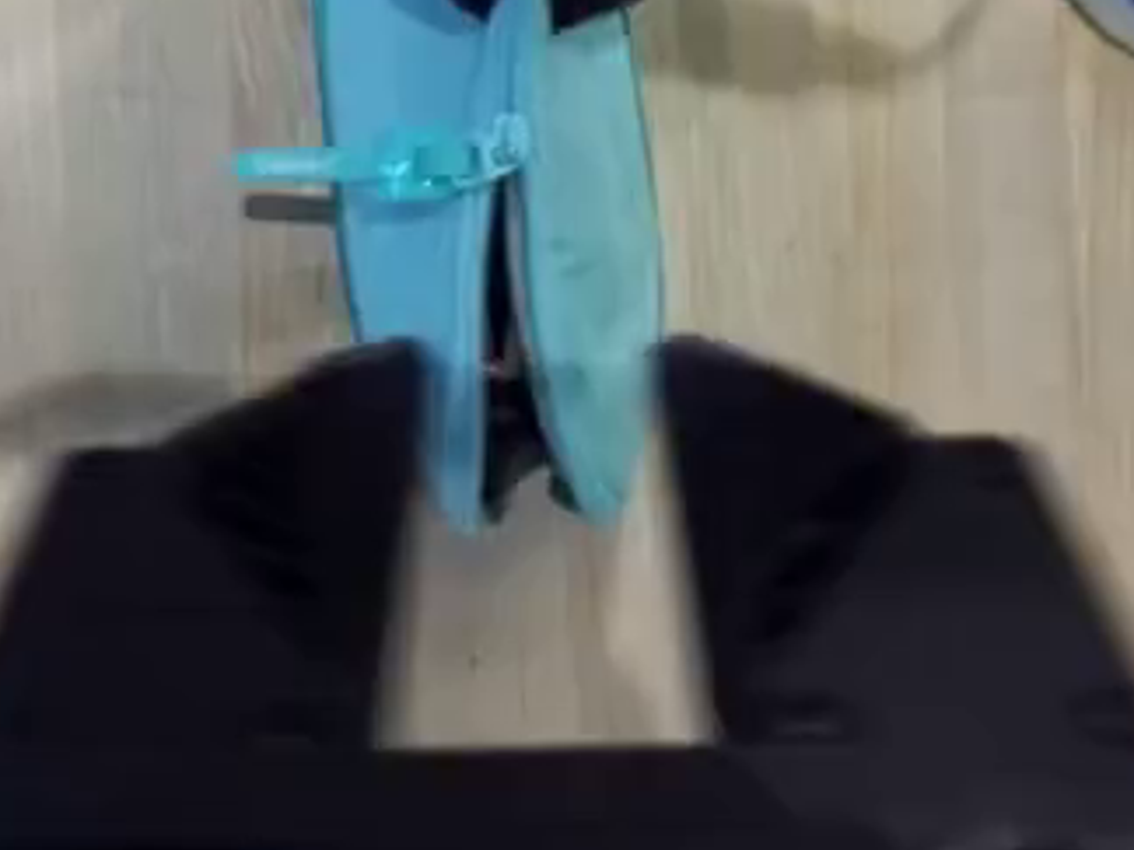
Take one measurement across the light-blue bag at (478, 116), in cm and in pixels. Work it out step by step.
Actual size ≈ 8.6 cm
Endpoints: (337, 201), (626, 28)
Apparent size = √((626 − 337)² + (201 − 28)²) = 337 px
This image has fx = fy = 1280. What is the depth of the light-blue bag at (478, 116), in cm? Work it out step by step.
Distance = focal length × actual size ÷ apparent size = 1280 × 8.6 ÷ 337 = 32.7 cm
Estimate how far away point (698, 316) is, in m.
0.397
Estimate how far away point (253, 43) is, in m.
0.367
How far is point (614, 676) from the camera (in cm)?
38.8
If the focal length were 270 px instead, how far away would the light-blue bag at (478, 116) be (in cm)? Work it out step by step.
Distance = focal length × actual size ÷ apparent size = 270 × 8.6 ÷ 337 = 6.9 cm
